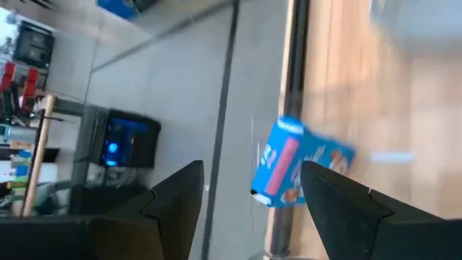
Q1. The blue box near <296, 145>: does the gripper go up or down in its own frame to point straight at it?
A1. down

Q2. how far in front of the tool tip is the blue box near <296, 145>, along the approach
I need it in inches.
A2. 3.6 in

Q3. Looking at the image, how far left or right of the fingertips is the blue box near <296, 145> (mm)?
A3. 45 mm to the right

